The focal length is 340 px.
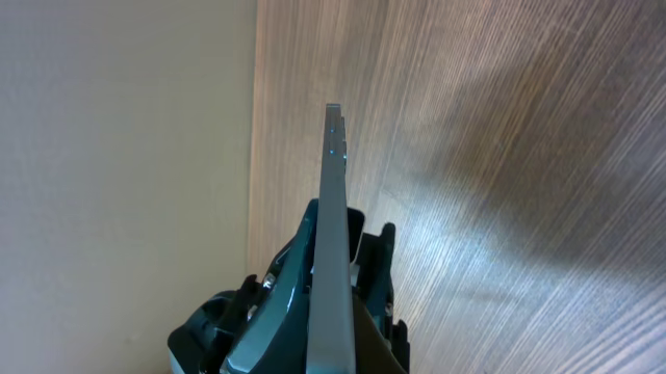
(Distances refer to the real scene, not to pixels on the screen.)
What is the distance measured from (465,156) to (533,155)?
0.181ft

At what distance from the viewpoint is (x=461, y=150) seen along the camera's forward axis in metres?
0.300

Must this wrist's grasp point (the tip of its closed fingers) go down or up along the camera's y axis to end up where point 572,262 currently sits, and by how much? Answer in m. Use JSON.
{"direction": "down", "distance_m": 0.023}

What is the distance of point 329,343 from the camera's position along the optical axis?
0.216 feet

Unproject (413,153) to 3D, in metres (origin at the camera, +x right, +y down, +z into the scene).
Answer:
(0.084, -0.033, 0.340)

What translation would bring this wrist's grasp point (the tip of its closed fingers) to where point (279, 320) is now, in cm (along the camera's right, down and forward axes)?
(-2.0, 2.0, 4.3)

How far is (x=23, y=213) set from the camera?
0.417 meters

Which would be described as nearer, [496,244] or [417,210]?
[496,244]

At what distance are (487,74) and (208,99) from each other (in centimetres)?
38.9

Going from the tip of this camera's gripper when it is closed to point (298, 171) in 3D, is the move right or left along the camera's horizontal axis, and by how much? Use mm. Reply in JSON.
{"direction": "left", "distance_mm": 48}

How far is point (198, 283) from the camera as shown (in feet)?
2.264

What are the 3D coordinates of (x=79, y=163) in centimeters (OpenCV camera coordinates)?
(-32.2, -2.9, 43.1)

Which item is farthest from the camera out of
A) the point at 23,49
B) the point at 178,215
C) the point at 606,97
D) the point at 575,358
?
the point at 178,215

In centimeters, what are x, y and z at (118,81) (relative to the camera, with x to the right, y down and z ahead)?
(-26.1, -12.9, 41.3)

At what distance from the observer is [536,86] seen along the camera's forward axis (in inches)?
9.52

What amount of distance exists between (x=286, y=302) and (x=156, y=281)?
0.580 meters

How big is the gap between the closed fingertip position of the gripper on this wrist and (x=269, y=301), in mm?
54

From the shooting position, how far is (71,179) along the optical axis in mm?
434

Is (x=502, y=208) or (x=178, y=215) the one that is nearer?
(x=502, y=208)

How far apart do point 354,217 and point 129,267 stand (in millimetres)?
501

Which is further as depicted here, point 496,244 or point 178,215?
point 178,215

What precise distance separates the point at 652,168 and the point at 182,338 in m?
0.333

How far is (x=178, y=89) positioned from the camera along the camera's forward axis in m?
0.466

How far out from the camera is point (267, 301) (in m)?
0.141

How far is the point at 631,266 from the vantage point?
0.228 metres

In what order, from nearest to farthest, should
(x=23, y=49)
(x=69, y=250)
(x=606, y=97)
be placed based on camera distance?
(x=606, y=97)
(x=23, y=49)
(x=69, y=250)

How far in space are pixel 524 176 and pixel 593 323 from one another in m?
0.123
